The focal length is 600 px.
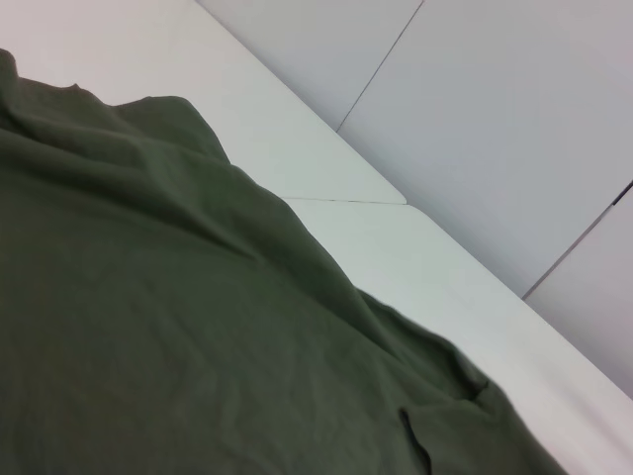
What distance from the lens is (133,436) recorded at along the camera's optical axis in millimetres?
277

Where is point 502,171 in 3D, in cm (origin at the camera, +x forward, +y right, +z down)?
(86.1, 27.4, -10.0)

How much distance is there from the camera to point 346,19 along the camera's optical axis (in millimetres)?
980

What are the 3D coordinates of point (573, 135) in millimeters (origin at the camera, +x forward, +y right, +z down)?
(808, 349, -143)

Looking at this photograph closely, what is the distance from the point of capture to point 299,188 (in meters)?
0.661

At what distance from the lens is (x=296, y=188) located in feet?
2.150

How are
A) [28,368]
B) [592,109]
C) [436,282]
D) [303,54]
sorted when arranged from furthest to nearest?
[303,54] > [592,109] > [436,282] > [28,368]

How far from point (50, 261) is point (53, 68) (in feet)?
0.913

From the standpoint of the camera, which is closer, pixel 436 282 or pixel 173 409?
pixel 173 409

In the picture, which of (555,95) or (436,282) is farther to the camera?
(555,95)

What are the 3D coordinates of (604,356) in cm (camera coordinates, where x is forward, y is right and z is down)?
(80.5, 39.0, 15.2)

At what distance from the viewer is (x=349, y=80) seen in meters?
0.985

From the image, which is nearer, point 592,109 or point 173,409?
point 173,409

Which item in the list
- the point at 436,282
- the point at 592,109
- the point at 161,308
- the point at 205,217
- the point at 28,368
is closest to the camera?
the point at 28,368

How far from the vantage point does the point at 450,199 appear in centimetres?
90.7

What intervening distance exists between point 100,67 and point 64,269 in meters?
0.337

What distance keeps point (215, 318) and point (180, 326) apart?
0.096 feet

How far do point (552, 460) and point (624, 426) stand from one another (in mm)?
252

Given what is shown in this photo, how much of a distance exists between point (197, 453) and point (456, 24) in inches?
30.43

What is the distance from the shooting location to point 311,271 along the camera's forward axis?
1.533 ft

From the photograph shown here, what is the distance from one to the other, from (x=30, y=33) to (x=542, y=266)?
26.96 inches

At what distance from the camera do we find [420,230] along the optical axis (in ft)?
2.603

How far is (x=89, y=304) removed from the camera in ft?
1.078
